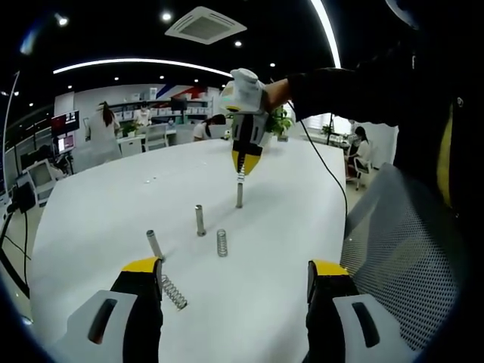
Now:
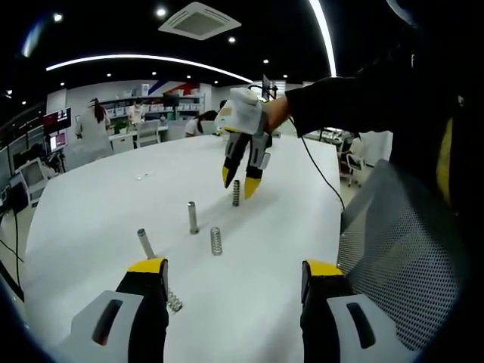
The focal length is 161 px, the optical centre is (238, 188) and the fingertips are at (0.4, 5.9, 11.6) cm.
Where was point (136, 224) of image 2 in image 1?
[144, 226]
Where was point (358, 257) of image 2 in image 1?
[361, 260]
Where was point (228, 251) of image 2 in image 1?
[234, 252]
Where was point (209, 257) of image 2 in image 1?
[215, 258]
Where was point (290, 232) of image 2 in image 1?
[294, 234]
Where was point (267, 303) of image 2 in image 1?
[272, 303]
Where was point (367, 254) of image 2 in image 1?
[370, 257]
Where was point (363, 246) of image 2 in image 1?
[366, 250]
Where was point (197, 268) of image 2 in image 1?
[202, 268]
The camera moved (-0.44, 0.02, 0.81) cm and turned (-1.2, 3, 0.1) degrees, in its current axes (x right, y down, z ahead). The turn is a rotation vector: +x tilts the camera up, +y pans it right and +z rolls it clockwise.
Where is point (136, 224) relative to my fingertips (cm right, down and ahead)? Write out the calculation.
In image 1: (144, 226)
Lens distortion: too large to triangulate
Depth ≈ 26.5 cm
Right of the camera ≈ -20.1 cm
Down from the camera ≈ 7.3 cm
Offset = (right, down, depth) - fingertips = (-20.1, 7.3, 26.5) - (0.4, 5.9, 11.6) = (-20.5, 1.4, 14.9) cm
Between the fingers? no
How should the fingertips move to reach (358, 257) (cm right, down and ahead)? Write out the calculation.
In image 1: (361, 260)
Lens distortion: too large to triangulate
Depth ≈ 19.0 cm
Right of the camera ≈ 19.9 cm
Down from the camera ≈ 11.5 cm
Offset = (right, down, depth) - fingertips = (19.9, 11.5, 19.0) - (0.4, 5.9, 11.6) = (19.5, 5.6, 7.4) cm
Between the fingers? no
